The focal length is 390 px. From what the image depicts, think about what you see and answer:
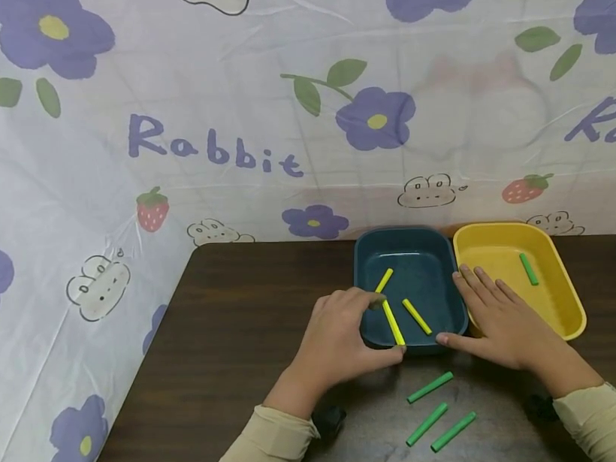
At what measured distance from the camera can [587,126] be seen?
479 millimetres

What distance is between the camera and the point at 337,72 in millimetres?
464

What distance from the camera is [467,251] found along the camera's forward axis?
70.6 centimetres

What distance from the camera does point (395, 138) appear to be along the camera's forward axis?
0.526 m

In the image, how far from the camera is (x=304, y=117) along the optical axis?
0.527 meters

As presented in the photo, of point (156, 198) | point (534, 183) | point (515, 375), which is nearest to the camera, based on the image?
point (515, 375)

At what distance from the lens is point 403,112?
49.1 centimetres

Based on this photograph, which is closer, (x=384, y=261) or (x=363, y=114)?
(x=363, y=114)

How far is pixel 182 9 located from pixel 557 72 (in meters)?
0.428

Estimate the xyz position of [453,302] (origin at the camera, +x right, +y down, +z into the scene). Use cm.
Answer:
(23.6, 13.0, 61.5)

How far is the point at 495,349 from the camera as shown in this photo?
1.539ft

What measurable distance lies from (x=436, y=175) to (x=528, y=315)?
25.7 centimetres

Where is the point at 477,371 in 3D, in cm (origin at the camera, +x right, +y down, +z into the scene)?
(24.2, 22.4, 53.9)

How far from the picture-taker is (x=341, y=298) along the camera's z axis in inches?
20.32

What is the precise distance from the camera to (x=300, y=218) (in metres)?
0.724

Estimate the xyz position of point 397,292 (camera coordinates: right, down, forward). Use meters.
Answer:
(0.151, 0.115, 0.648)

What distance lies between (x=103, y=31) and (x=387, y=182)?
40.8cm

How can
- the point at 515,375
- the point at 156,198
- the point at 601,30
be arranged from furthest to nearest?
1. the point at 156,198
2. the point at 515,375
3. the point at 601,30

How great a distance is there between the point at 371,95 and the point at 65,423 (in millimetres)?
566

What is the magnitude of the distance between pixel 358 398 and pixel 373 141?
0.396m

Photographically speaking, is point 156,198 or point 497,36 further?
point 156,198

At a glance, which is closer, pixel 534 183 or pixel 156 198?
pixel 534 183

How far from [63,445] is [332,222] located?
0.482 metres
